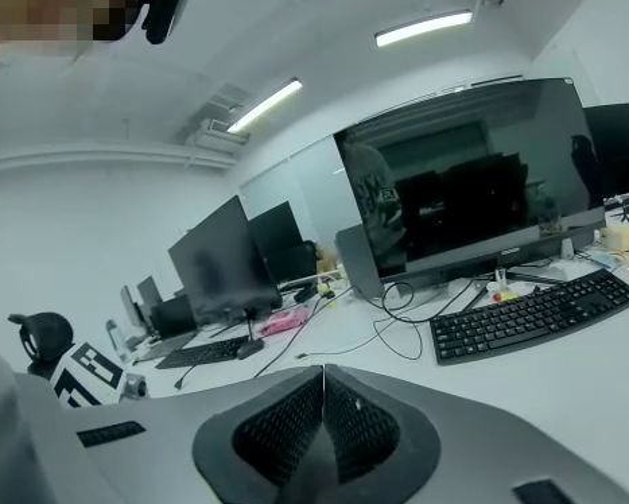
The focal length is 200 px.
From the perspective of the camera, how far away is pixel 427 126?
352 millimetres

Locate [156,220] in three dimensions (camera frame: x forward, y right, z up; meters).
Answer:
(2.584, -2.301, 0.497)

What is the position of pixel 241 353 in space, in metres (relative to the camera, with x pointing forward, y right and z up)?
(0.543, -0.218, -0.298)

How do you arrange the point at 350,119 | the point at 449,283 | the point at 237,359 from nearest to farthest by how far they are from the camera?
the point at 449,283
the point at 237,359
the point at 350,119

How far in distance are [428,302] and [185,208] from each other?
359.0 centimetres

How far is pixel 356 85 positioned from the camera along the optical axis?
8.280 feet

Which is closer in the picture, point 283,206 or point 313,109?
point 283,206

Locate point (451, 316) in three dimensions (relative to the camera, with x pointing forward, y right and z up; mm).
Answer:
(345, 274, -124)

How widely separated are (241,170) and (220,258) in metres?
3.45

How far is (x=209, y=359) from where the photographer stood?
0.58 meters

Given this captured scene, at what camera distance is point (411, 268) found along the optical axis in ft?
1.42

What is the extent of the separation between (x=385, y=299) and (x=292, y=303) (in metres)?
0.40

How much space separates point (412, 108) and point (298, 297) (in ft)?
2.31

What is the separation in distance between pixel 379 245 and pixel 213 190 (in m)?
3.87

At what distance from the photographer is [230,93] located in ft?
8.49

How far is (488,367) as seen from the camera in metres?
0.22

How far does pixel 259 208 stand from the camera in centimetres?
365.5

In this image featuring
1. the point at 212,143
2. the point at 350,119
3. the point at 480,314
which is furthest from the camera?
the point at 212,143

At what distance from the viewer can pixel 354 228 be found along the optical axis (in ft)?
1.96

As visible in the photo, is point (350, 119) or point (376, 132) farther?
point (350, 119)

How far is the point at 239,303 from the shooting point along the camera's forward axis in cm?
74.7

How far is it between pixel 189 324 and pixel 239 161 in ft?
11.19

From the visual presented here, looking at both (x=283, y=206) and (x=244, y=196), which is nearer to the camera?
(x=283, y=206)
